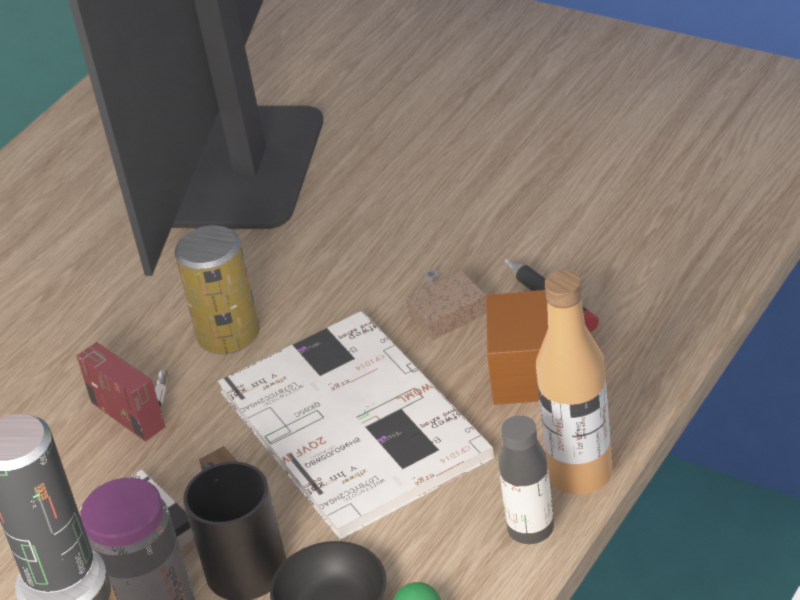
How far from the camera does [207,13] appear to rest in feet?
6.682

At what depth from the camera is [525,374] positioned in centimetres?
183.7

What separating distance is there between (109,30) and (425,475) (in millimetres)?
506

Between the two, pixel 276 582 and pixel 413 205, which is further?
pixel 413 205

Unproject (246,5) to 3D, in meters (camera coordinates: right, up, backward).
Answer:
(-0.176, 0.338, -2.219)

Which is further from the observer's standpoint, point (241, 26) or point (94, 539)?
point (241, 26)

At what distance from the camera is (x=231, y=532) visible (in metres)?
1.660

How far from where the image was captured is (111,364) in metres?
1.880

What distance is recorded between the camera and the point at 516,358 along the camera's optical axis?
182.4cm

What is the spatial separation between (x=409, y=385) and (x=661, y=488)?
3.171 ft

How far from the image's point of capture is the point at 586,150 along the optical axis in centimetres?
215.2

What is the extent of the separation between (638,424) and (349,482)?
0.278m

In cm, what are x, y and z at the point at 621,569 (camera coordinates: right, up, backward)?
(30.4, -37.0, -265.2)

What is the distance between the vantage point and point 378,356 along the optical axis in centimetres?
191.6

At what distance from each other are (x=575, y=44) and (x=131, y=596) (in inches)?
38.33

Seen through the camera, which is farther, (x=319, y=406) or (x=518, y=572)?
(x=319, y=406)

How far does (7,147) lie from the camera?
229.8cm
